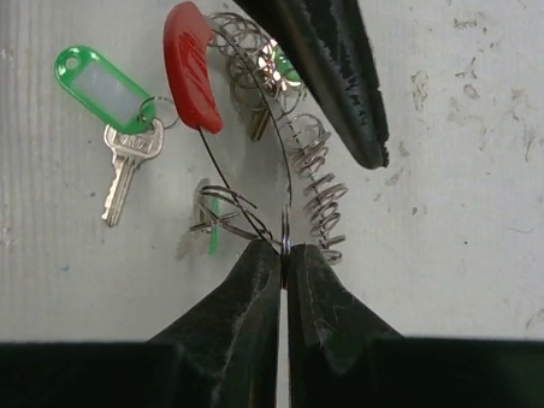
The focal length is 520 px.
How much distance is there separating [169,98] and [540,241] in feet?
0.73

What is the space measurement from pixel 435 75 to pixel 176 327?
0.24 metres

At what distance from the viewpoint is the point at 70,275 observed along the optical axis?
0.23 metres

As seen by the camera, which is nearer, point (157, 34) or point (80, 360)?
point (80, 360)

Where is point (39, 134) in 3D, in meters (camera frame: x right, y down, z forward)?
(-0.102, -0.031, 0.231)

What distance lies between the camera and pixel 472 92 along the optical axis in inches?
11.30

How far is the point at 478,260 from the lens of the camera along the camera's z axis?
285 millimetres

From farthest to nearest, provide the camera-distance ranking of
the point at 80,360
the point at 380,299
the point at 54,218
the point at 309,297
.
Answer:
the point at 380,299 → the point at 54,218 → the point at 309,297 → the point at 80,360

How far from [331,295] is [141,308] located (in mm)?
160

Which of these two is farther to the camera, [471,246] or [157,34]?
[471,246]

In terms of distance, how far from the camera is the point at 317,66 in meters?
0.07

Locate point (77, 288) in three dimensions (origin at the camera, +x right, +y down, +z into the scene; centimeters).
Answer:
(-8.5, 3.7, 23.4)

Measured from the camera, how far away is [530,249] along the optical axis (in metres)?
0.29

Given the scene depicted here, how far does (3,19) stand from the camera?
22.9 cm

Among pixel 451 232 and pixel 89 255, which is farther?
pixel 451 232

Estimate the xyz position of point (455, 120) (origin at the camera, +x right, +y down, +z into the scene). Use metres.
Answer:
(0.102, -0.046, 0.284)

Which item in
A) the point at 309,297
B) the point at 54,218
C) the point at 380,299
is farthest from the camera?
the point at 380,299

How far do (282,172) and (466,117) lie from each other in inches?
4.40

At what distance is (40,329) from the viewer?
0.23m

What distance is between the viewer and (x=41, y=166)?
0.758 feet

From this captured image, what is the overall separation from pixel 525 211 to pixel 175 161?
198 mm

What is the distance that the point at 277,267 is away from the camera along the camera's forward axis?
0.442 feet
